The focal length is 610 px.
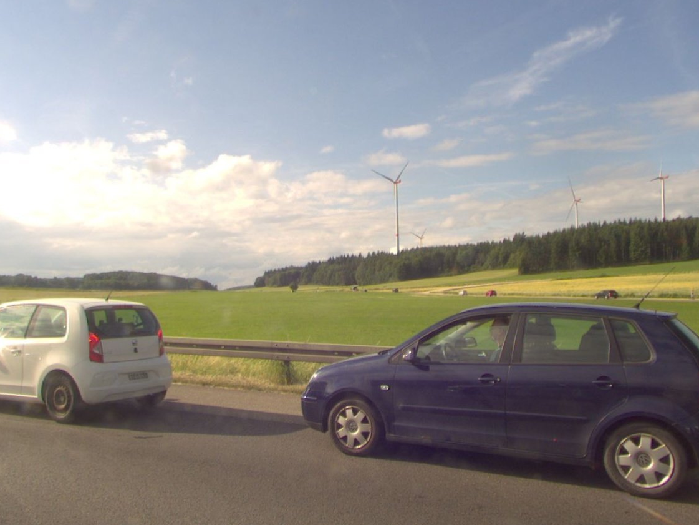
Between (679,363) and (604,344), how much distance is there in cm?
93

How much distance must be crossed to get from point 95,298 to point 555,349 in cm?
570

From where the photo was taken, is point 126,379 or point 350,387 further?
point 126,379

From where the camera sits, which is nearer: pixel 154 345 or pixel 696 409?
pixel 696 409

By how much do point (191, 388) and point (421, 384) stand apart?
5617 millimetres

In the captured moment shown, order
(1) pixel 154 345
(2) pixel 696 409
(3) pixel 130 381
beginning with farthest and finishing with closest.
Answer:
(1) pixel 154 345
(3) pixel 130 381
(2) pixel 696 409

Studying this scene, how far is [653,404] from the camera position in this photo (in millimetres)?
4655

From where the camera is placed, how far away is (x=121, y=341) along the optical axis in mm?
7459

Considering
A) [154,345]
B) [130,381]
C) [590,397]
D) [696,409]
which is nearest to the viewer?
[696,409]

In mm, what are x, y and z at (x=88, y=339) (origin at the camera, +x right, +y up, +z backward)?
(-3144, -889, -7131)

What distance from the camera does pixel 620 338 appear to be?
16.6 ft

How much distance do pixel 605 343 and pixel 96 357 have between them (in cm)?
555

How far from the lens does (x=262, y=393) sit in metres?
9.46

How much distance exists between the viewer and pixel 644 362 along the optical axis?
492 cm

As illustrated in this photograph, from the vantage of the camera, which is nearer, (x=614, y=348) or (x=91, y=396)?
(x=614, y=348)

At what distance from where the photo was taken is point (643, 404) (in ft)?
15.5

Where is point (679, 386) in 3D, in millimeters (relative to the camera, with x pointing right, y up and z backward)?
(2424, -888, -4665)

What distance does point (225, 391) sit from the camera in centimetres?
972

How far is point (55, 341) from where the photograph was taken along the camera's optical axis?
7.22 metres

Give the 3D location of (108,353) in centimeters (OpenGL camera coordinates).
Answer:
(-294, -107, -725)

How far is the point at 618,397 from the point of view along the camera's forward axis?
481 centimetres

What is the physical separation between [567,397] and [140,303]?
5.64m

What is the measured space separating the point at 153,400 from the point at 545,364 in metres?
5.24
